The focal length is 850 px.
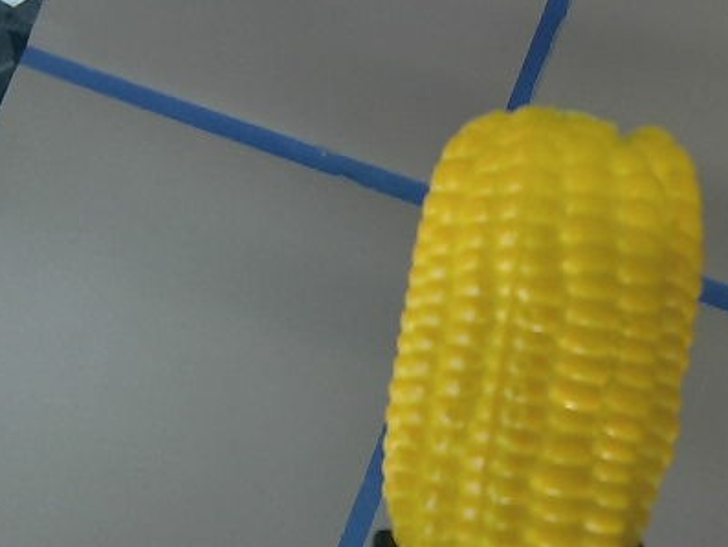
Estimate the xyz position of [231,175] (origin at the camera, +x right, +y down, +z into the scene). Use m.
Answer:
(-0.058, -0.044, 0.384)

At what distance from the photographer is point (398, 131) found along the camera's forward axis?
0.363 meters

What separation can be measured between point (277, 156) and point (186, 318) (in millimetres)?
81

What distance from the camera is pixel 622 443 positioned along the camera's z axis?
0.129 metres

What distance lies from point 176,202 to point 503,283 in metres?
0.280

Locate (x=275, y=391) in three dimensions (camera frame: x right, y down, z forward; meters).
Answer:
(-0.037, 0.050, 0.363)

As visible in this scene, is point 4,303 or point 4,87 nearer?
point 4,303

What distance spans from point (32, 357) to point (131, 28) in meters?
0.159

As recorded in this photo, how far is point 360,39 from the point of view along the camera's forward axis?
375 mm

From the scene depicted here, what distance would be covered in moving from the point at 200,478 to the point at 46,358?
0.094 meters

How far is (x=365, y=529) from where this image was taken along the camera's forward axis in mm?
343

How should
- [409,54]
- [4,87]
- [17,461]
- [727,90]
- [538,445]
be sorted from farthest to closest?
[4,87], [17,461], [409,54], [727,90], [538,445]

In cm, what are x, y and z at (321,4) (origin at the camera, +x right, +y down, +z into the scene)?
(-1.9, -12.0, 38.2)

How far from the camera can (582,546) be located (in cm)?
12.8

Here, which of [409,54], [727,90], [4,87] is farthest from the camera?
[4,87]

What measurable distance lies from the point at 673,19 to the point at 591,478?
26.3 cm

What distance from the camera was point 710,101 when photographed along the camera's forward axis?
326 mm

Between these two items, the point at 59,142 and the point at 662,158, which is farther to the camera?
the point at 59,142

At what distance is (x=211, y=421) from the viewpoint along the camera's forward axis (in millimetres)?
369

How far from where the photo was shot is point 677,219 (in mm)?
134

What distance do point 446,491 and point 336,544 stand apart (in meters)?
0.227

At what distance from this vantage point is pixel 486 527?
12.8 cm

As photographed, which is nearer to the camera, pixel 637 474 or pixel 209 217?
pixel 637 474
